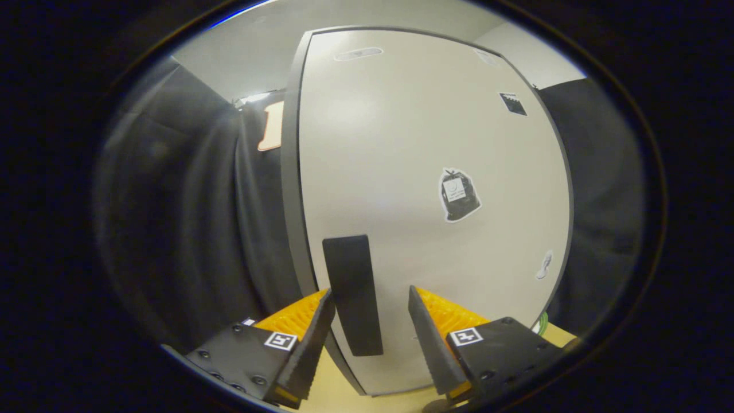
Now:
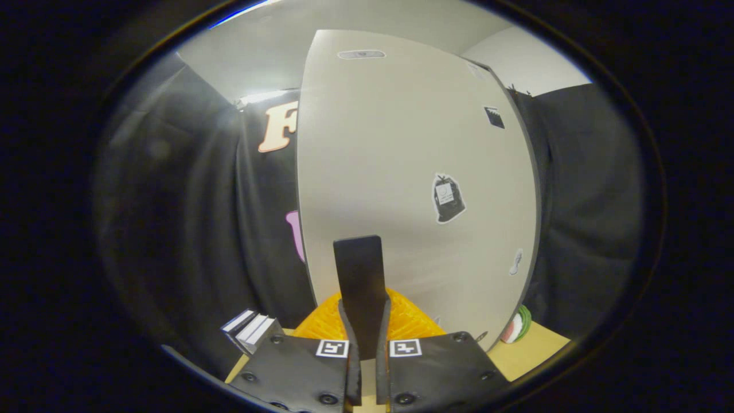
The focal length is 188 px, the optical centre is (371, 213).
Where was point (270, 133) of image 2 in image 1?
[270, 131]
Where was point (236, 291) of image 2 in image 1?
[237, 294]
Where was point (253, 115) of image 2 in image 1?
[252, 113]
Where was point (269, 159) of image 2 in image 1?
[269, 158]
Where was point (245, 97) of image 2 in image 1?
[243, 96]
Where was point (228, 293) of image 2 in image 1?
[230, 297]
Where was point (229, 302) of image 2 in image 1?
[230, 305]
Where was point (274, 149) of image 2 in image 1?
[274, 148]
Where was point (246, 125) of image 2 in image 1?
[245, 123]
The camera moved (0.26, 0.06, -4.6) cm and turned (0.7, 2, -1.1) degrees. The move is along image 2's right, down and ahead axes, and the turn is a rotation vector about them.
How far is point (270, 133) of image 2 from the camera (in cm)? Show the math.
Match in image 1: (270, 131)
Lens distortion: too large to triangulate
Estimated depth ≈ 73.3 cm
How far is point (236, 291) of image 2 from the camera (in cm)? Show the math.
Match in image 1: (237, 294)
Lens distortion: too large to triangulate
Estimated depth ≈ 56.1 cm
